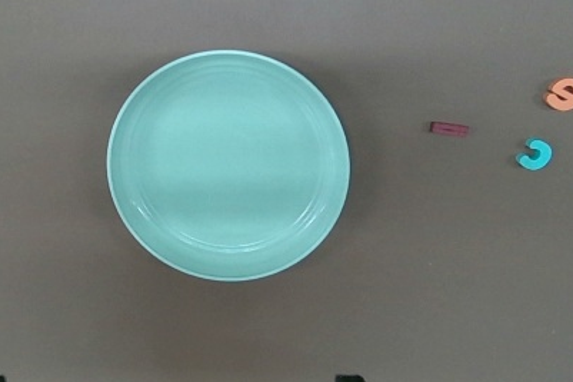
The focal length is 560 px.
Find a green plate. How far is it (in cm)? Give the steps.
Location: (229, 150)
Edges: (107, 165), (349, 165)
Apparent span = 349 - 107 = 242 px
Physical span ≈ 19.6 cm
Depth = focal length * physical span / apparent span = 560 * 19.6 / 242 = 45.4 cm
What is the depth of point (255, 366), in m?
0.537
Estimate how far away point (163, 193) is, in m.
0.481
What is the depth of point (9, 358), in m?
0.560
